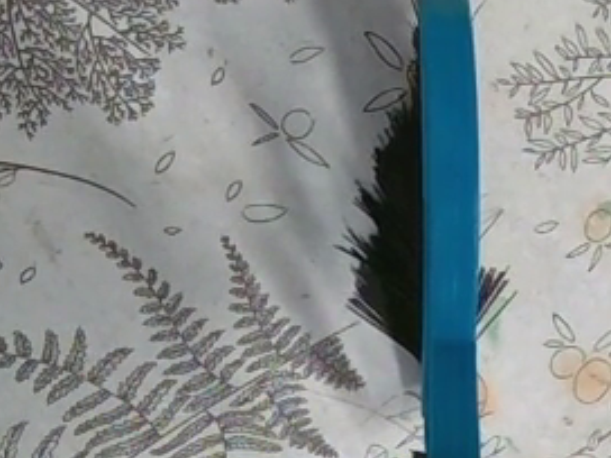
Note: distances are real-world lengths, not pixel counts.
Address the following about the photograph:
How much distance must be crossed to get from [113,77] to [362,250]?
65 mm

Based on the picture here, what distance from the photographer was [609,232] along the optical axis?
0.24 meters

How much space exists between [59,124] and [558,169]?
11.3 cm

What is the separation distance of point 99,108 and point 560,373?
0.420ft

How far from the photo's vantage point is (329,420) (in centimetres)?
23.5

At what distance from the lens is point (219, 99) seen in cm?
21.7

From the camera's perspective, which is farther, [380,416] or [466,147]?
[380,416]

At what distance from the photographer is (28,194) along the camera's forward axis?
214 mm

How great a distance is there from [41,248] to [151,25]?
0.05m

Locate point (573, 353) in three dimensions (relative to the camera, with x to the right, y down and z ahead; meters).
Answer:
(0.070, 0.032, 0.244)

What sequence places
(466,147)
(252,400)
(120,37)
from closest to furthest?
(466,147) < (120,37) < (252,400)

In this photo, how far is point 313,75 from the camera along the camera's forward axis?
21.9 centimetres

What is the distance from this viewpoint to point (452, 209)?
0.480 feet

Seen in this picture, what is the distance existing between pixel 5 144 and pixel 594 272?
0.14m

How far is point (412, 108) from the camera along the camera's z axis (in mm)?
224

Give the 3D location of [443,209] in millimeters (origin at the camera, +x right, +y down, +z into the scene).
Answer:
(21, -3, 146)

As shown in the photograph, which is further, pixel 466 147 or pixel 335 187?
pixel 335 187

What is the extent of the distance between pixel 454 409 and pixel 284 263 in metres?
0.10

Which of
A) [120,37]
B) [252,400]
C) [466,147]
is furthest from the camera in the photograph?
[252,400]

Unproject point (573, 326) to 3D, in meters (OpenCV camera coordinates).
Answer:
(0.069, 0.025, 0.242)

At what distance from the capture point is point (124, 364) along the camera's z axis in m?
0.22

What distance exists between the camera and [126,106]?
0.701 feet

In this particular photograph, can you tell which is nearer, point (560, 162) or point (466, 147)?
point (466, 147)
